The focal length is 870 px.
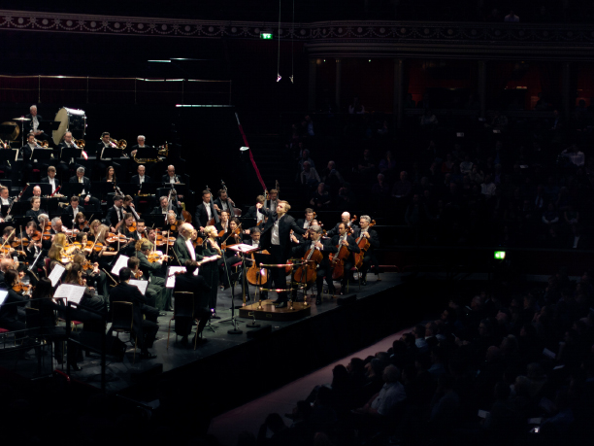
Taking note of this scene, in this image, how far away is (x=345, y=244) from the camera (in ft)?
48.0

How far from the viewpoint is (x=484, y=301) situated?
12105mm

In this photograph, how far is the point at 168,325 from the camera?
12.6m

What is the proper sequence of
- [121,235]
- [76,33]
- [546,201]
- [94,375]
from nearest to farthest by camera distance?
[94,375]
[121,235]
[546,201]
[76,33]

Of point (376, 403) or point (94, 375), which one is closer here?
point (376, 403)

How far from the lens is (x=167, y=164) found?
65.4 feet

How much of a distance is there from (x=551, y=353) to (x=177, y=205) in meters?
8.30

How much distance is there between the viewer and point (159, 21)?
74.6ft

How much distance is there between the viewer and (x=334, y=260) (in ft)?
48.3

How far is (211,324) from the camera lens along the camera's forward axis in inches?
508

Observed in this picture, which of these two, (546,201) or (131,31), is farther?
(131,31)

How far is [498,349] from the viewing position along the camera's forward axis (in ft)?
29.7

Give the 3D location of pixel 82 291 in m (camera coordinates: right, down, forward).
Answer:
(-2.60, 0.84, 10.72)

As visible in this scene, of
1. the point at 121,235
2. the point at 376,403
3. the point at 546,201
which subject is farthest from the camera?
the point at 546,201

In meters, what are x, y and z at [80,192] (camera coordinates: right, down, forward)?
(-3.94, -0.55, 16.06)

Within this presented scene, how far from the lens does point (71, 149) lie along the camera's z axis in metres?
16.9

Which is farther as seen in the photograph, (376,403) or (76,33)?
(76,33)

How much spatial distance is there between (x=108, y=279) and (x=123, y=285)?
62.1 inches

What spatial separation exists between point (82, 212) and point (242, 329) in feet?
14.1

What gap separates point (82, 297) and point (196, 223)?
212 inches

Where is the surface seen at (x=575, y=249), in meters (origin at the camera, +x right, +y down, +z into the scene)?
(5.72, 0.54, 17.60)

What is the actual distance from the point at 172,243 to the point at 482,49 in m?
11.8

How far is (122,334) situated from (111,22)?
1232 centimetres
